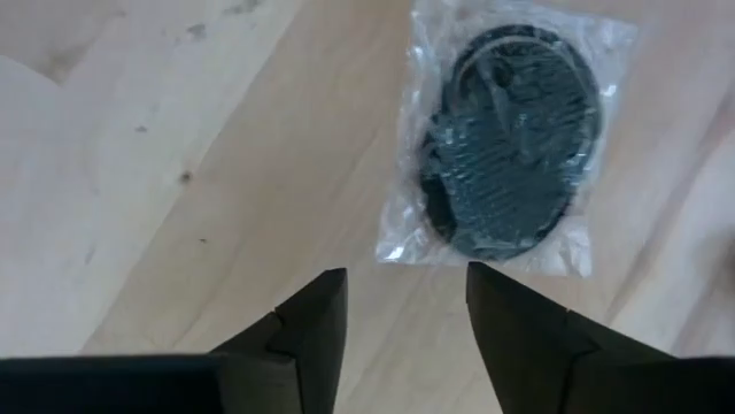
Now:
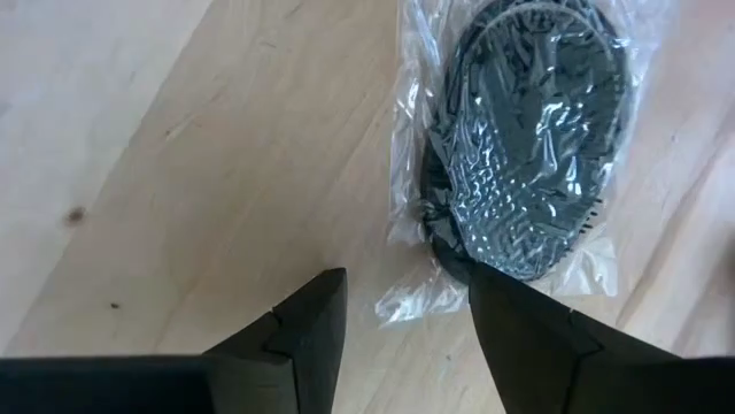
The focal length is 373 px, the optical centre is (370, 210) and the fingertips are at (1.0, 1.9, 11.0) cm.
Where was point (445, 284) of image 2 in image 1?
[443, 246]
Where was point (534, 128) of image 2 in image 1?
[513, 128]
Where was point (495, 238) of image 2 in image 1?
[478, 209]
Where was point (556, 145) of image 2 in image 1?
[531, 143]
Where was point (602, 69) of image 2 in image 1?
[572, 87]
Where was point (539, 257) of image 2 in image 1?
[513, 231]
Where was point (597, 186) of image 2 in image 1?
[570, 180]
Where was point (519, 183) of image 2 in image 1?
[500, 168]
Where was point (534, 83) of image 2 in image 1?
[513, 93]
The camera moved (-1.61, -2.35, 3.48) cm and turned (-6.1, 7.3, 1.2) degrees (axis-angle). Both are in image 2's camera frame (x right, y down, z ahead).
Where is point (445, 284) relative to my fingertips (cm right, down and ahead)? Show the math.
In image 1: (443, 246)
Lens distortion: small
Without the rotation = (443, 246) rotated by (6.1, -7.3, -1.2) degrees = (395, 205)
Shift in y = 205 - 284 = -79 px
Pixels from centre = 205 - 210 = -5 px
Depth = (focal length * move down - pixels from centre * move ahead) / shift = (373 * (-2.35) - (-5) * 3.48) / (-79) = (-876.55 - (-17.4)) / (-79) = -859.15 / (-79) = 10.9 cm
Right of the camera = (x - centre x) * depth / focal length = (445 - 370) * 10.9 / 373 = 2.2 cm
Down from the camera = (y - centre y) * depth / focal length = (284 - 210) * 10.9 / 373 = 2.2 cm
Offset = (right, down, depth) - fingertips = (2.2, 2.2, 10.9) - (1.0, 1.9, 11.0) = (1.2, 0.3, -0.1) cm
Between the fingers? yes
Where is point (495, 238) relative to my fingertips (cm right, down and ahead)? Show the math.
In image 1: (478, 209)
Lens distortion: small
Without the rotation = (478, 209) rotated by (6.1, -7.3, -1.2) degrees = (428, 168)
Shift in y = 168 - 238 = -70 px
Pixels from centre = 168 - 210 = -42 px
Depth = (focal length * move down - pixels from centre * move ahead) / shift = (373 * (-2.35) - (-42) * 3.48) / (-70) = (-876.55 - (-146.16)) / (-70) = -730.39 / (-70) = 10.4 cm
Right of the camera = (x - centre x) * depth / focal length = (495 - 370) * 10.4 / 373 = 3.5 cm
Down from the camera = (y - centre y) * depth / focal length = (238 - 210) * 10.4 / 373 = 0.8 cm
Offset = (right, down, depth) - fingertips = (3.5, 0.8, 10.4) - (1.0, 1.9, 11.0) = (2.5, -1.1, -0.6) cm
Between the fingers? maybe
